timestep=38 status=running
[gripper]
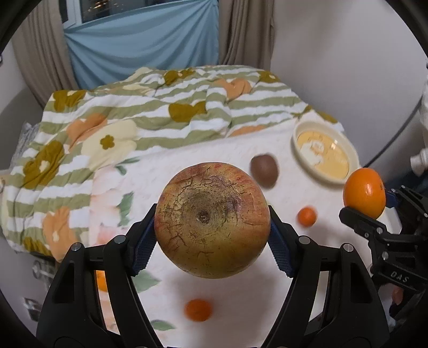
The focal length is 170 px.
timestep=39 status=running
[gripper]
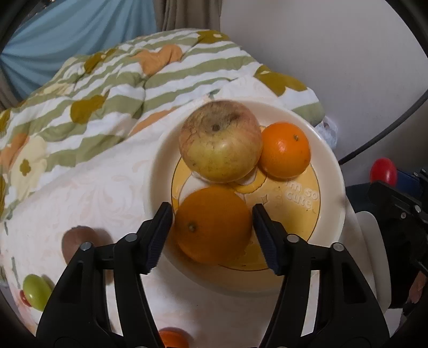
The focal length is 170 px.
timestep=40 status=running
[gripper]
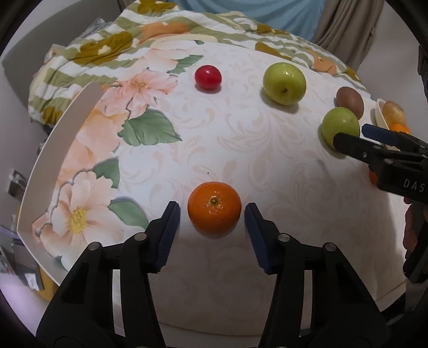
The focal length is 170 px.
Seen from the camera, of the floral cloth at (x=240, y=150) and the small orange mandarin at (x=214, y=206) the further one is the floral cloth.
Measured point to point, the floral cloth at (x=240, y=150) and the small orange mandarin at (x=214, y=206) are 7 cm apart.
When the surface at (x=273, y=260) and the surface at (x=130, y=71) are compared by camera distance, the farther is the surface at (x=130, y=71).
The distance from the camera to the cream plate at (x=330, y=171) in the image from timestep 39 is 15 cm.
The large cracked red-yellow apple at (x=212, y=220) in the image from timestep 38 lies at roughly 7 cm from the camera.
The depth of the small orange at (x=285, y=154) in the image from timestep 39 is 13 cm.
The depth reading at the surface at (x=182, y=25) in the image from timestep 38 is 97 cm.
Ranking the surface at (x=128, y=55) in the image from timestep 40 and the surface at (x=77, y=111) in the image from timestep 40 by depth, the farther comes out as the surface at (x=128, y=55) in the image from timestep 40.
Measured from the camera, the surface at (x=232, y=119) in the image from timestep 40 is 17 cm away.
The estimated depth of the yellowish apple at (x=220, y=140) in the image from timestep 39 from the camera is 11 cm.
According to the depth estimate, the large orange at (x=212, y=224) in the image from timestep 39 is 9 cm from the camera.
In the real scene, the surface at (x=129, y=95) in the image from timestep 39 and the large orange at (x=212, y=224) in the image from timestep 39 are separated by 48 cm, point to point.
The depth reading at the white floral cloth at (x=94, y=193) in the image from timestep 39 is 15 cm.
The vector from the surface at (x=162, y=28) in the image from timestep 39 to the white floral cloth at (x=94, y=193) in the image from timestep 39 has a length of 124 cm.
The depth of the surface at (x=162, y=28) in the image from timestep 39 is 84 cm.
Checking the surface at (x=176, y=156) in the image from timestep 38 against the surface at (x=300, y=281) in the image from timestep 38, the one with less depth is the surface at (x=300, y=281) in the image from timestep 38.
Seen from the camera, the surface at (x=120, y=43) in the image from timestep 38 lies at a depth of 91 cm.
